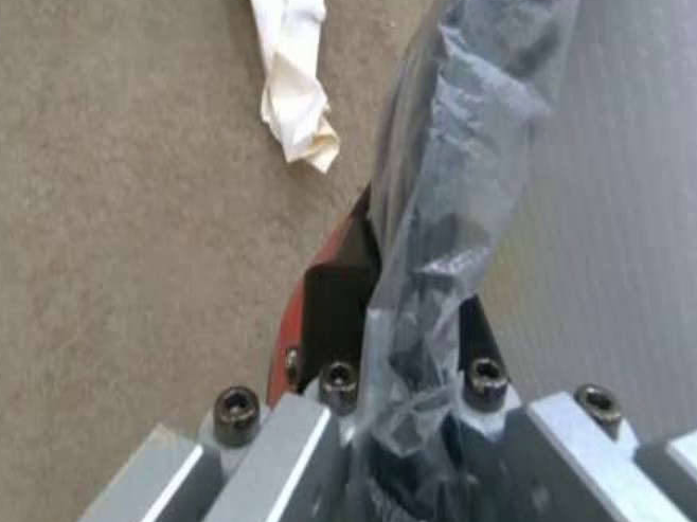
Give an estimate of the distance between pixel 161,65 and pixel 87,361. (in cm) 22.4
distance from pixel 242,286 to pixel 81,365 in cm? 13.3
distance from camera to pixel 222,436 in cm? 9.3
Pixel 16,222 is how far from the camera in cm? 40.9
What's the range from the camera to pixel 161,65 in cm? 49.0
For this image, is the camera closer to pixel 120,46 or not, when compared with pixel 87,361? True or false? false
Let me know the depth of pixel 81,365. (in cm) 38.8
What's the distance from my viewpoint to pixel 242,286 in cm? 44.1
